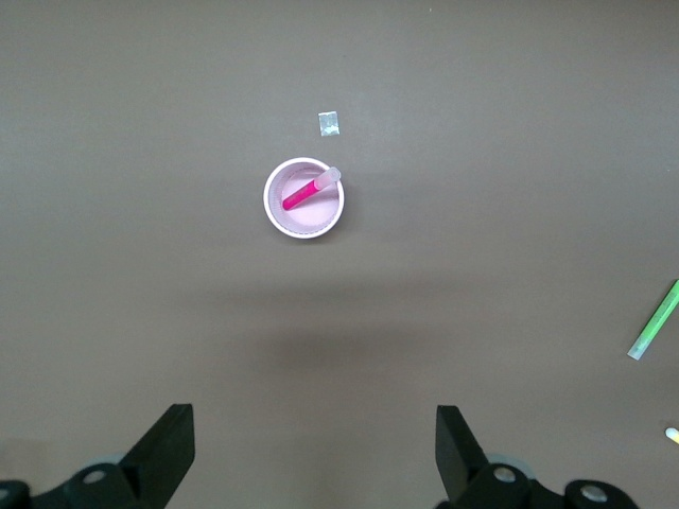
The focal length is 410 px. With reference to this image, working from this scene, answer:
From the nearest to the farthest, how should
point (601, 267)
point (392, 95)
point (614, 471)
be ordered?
point (392, 95)
point (601, 267)
point (614, 471)

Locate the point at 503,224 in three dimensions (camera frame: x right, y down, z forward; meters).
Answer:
(0.220, -0.048, 0.562)

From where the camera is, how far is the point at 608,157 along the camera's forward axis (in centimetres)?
54.7

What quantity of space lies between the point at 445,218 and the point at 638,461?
1.576ft

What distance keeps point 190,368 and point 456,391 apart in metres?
0.390

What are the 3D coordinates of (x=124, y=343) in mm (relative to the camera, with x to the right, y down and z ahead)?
(-315, 121, 589)

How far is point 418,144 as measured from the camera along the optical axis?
0.545m

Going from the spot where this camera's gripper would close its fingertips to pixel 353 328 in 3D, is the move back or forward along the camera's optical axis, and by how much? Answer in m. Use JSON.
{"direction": "forward", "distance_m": 0.421}

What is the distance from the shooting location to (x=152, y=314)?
22.92 inches

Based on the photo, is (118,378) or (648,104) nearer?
(648,104)

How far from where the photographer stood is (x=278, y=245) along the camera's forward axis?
22.30 inches

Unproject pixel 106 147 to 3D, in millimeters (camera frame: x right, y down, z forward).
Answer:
(-316, -149, 545)

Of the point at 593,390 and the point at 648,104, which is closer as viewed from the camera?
the point at 648,104

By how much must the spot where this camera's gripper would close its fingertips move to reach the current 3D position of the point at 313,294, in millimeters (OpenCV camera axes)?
(-31, -13, 413)

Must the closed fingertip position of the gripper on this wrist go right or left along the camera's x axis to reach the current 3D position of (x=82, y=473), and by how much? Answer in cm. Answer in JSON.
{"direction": "left", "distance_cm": 5.6}

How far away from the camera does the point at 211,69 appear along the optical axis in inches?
20.85

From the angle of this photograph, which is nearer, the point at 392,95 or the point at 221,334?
the point at 392,95

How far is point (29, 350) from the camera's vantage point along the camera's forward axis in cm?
59.1

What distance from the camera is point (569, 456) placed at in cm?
61.8

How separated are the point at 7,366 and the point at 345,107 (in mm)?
609

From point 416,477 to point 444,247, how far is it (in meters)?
0.355

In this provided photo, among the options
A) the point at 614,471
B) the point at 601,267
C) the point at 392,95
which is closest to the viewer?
the point at 392,95

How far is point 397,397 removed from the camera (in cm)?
60.2

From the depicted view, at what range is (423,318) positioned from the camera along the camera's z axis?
1.913ft

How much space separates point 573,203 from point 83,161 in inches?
26.22

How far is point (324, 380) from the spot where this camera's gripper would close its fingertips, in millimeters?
449

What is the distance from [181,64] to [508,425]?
0.683 meters
